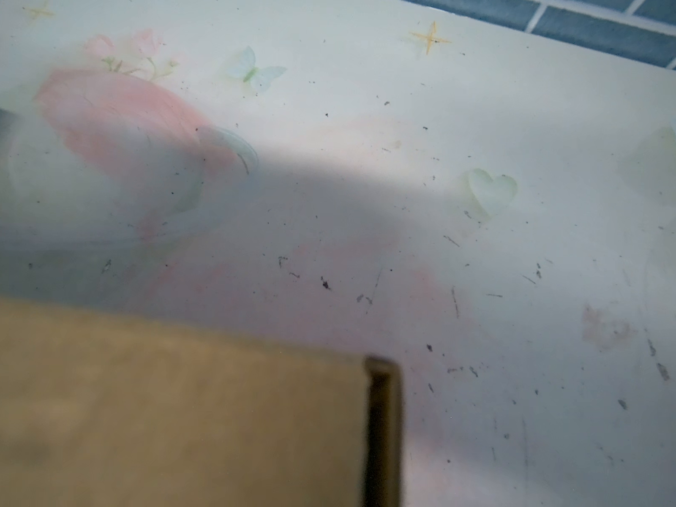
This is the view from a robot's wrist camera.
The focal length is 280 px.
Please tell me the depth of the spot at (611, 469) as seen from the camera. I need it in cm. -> 15.2
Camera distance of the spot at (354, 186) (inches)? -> 7.9
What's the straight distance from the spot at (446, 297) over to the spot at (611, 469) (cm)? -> 11.5
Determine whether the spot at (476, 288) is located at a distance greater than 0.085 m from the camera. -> yep
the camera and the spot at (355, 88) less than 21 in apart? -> yep
